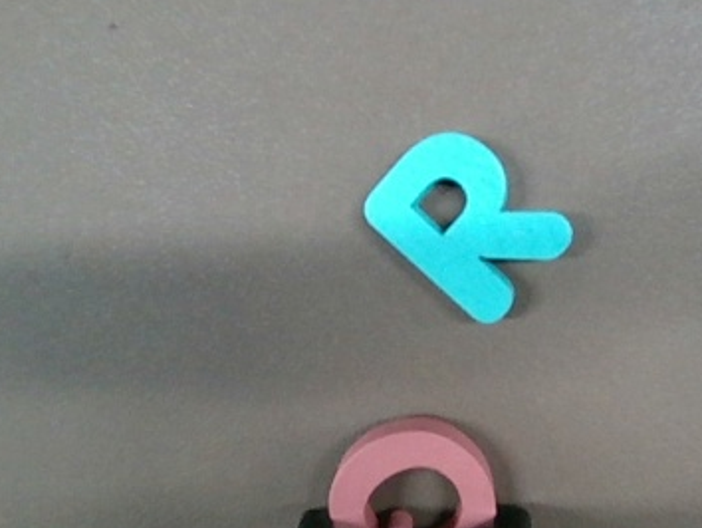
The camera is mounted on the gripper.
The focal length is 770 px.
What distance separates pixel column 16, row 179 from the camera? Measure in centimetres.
16.9 centimetres
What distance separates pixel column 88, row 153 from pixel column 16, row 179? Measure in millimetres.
17 millimetres
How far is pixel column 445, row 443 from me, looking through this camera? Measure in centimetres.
14.4 centimetres
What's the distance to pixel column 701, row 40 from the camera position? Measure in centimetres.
13.4 centimetres
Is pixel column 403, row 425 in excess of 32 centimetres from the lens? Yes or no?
No
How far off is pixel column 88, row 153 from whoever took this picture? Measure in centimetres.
16.5 centimetres
